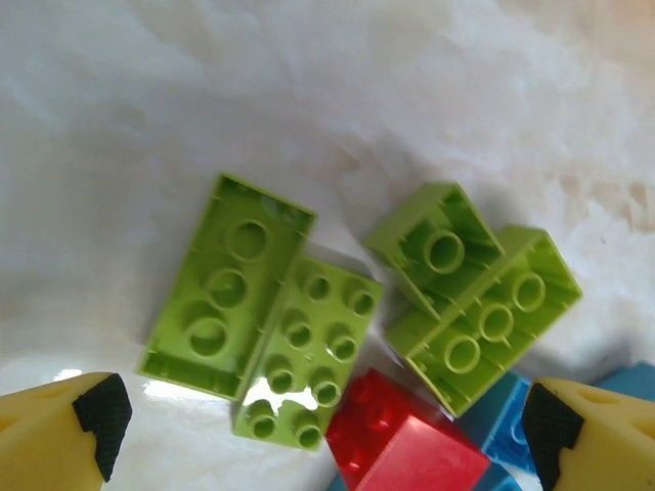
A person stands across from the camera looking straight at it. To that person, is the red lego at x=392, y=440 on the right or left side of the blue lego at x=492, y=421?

Right

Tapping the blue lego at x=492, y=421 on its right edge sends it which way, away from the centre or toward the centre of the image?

Toward the centre

